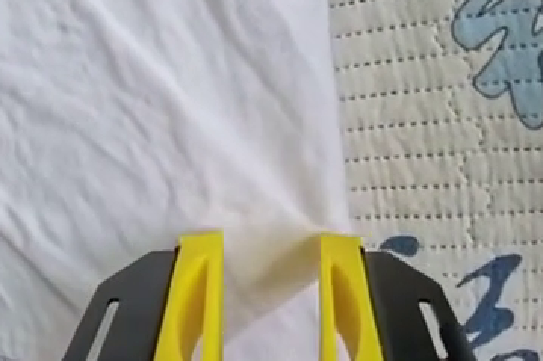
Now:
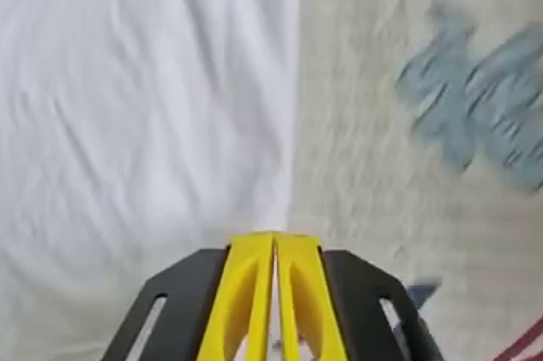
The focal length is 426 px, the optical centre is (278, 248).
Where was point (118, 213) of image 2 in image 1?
[149, 210]
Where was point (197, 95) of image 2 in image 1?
[220, 66]
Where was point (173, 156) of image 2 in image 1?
[201, 139]
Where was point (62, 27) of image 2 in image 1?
[54, 11]
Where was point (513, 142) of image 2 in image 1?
out of view
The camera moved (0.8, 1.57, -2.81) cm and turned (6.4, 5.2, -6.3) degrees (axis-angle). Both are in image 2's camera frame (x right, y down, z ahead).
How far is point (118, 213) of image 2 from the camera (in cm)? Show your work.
Match in image 1: (149, 210)
Lens distortion: too large to triangulate
Depth ≈ 23.6 cm
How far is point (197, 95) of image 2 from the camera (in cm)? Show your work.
Match in image 1: (220, 66)
Lens distortion: too large to triangulate
Depth ≈ 21.2 cm
